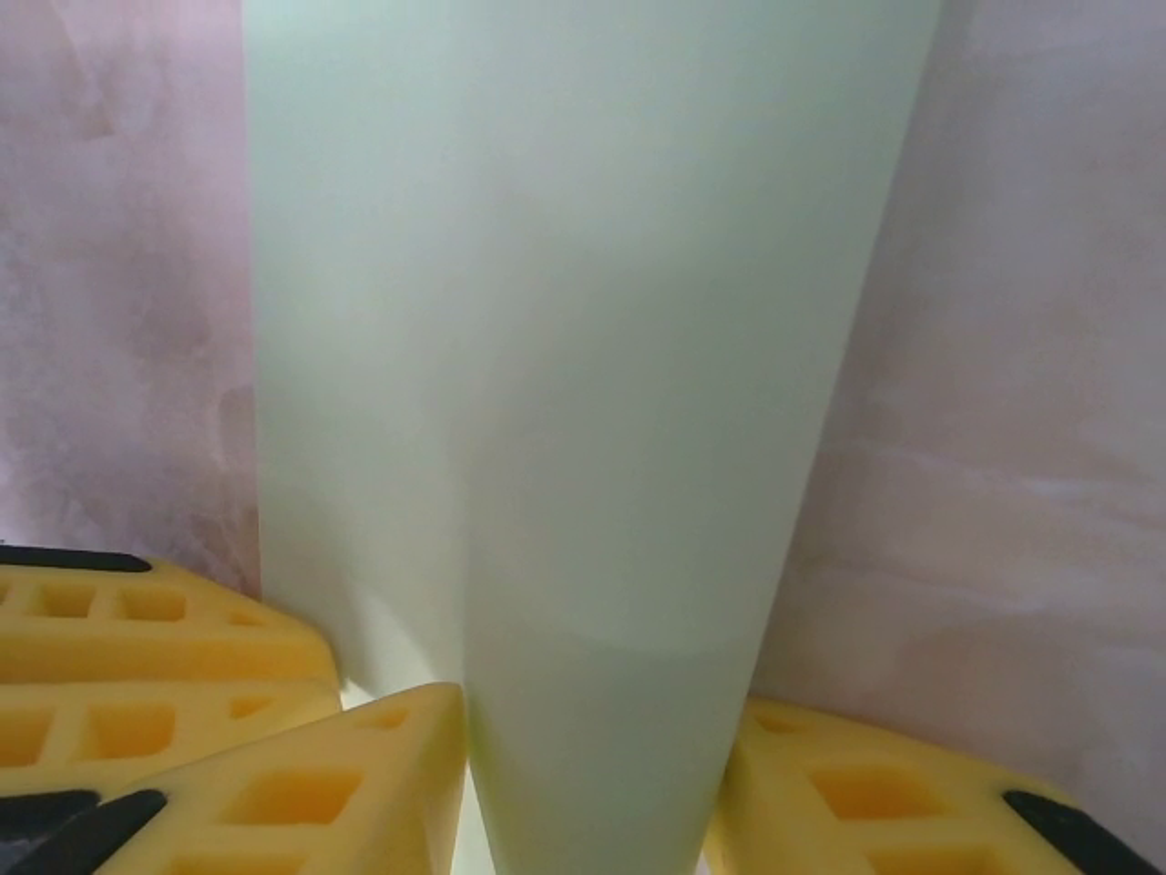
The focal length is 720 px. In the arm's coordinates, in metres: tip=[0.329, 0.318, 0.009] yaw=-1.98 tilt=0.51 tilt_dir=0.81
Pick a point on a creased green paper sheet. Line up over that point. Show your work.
Creased green paper sheet: at (565, 236)
Going straight down, the gripper lands at: (588, 716)
Error right in the image ≈ -0.001 m
Error up in the image ≈ 0.060 m
Image right, in the arm's axes = (cos(yaw), sin(yaw)) = (cos(-1.98), sin(-1.98)) = (-0.398, -0.917)
Image up, in the arm's axes = (-sin(yaw), cos(yaw)) = (0.917, -0.398)
Move = error right · image right + error up · image up = -0.001 · (-0.398, -0.917) + 0.060 · (0.917, -0.398) = (0.055, -0.023) m
Target = tip + move = (0.329, 0.318) + (0.055, -0.023) = (0.384, 0.295) m
Length of the move = √(0.055² + (-0.023)²) = 0.060 m
Already lined up (within 0.02 m)? 0.060 ≥ 0.02, so no
